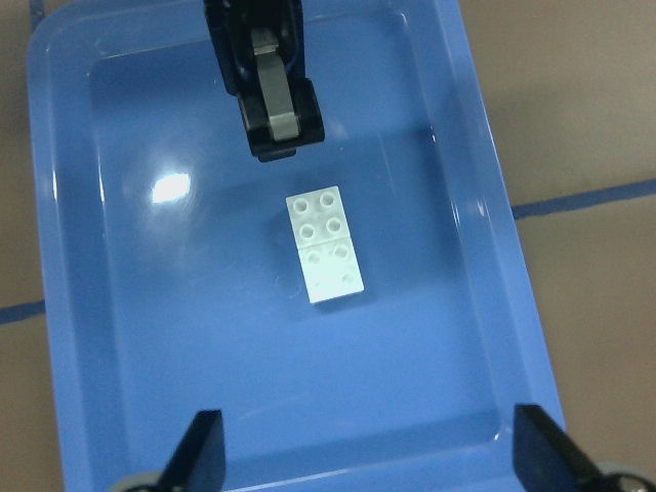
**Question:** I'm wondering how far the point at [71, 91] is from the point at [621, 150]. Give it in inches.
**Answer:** approximately 13.9 inches

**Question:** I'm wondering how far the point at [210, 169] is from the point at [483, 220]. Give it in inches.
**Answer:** approximately 6.7 inches

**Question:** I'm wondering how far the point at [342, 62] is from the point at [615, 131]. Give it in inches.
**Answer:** approximately 7.1 inches

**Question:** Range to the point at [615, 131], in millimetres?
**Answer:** approximately 303 millimetres

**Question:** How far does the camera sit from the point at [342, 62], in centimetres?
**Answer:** approximately 31.3 centimetres

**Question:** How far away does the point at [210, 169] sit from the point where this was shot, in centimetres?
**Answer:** approximately 30.4 centimetres

